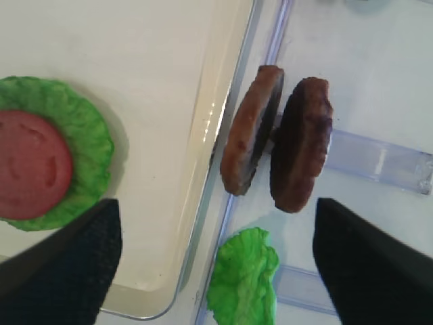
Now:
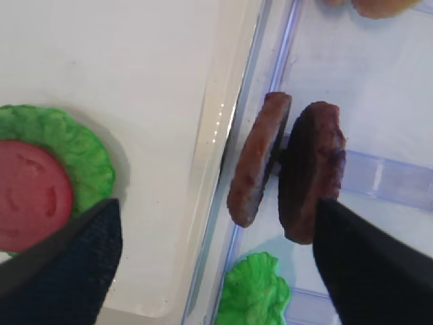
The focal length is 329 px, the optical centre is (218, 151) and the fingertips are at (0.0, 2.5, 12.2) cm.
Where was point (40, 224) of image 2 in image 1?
[41, 193]
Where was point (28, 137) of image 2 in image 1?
[31, 107]
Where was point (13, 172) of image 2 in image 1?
[15, 141]
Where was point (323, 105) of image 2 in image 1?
[313, 79]
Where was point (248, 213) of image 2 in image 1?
[240, 178]
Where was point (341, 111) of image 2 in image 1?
[330, 85]
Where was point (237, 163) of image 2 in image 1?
[229, 130]
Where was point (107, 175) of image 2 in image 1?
[106, 147]
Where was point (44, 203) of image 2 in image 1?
[44, 172]
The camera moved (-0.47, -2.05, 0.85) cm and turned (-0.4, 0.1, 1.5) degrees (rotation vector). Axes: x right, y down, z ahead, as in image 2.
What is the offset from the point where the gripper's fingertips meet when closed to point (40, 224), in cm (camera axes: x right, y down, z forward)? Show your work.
In image 1: (41, 193)
Lens distortion: small
Without the rotation = (41, 193) rotated by (0.4, -0.1, -1.5) degrees = (42, 195)
Disparity in y = 195 − 224 = -29 px
Pixels from centre = 195 − 151 = 44 px
Depth = (focal length × move down − pixels from centre × move ahead) / disparity = (329 × (-2.05) − 44 × 0.85) / (-29) = (-674.45 − 37.4) / (-29) = -711.85 / (-29) = 24.5 cm
Right of the camera ≈ -13.1 cm
Down from the camera ≈ 5.3 cm
From the fingertips = (right, down, depth) − fingertips = (-13.1, 5.3, 24.5) − (0.0, 2.5, 12.2) = (-13.1, 2.8, 12.3) cm
Between the fingers? no
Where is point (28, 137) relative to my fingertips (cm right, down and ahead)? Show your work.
In image 1: (31, 107)
Lens distortion: small
Without the rotation = (31, 107) rotated by (0.4, -0.1, -1.5) degrees = (29, 110)
Disparity in y = 110 − 137 = -27 px
Pixels from centre = 110 − 151 = -41 px
Depth = (focal length × move down − pixels from centre × move ahead) / disparity = (329 × (-2.05) − (-41) × 0.85) / (-27) = (-674.45 − (-34.85)) / (-27) = -639.6 / (-27) = 23.7 cm
Right of the camera ≈ -13.5 cm
Down from the camera ≈ -1.0 cm
From the fingertips = (right, down, depth) − fingertips = (-13.5, -1.0, 23.7) − (0.0, 2.5, 12.2) = (-13.5, -3.5, 11.5) cm
Between the fingers? no
